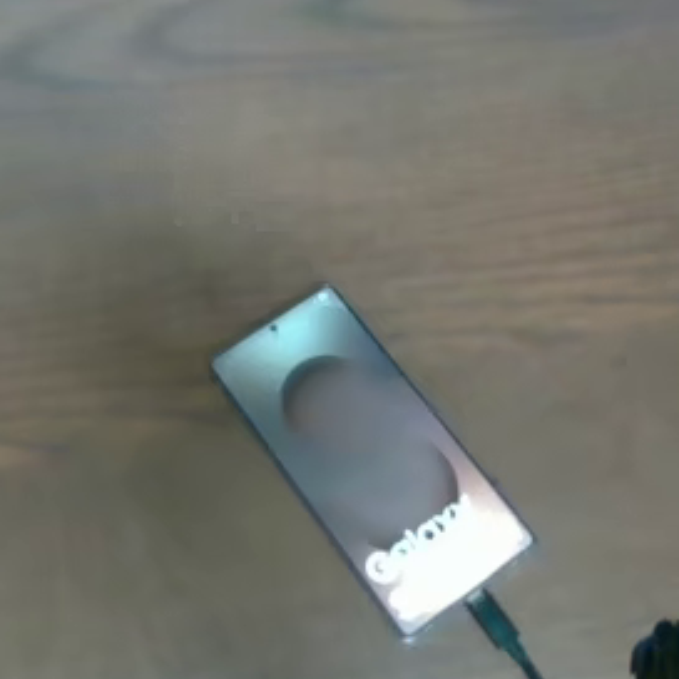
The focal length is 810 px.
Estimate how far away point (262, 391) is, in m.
0.394
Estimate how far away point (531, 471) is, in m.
0.385
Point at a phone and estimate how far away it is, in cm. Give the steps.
Pixel: (421, 521)
Endpoints: (270, 321), (471, 590)
Apparent span = √((471 − 270)² + (590 − 321)²) = 336 px
Real span ≈ 15.9 cm
Depth = focal length × real span / apparent span = 810 × 15.9 / 336 = 38.3 cm
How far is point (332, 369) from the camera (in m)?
0.396
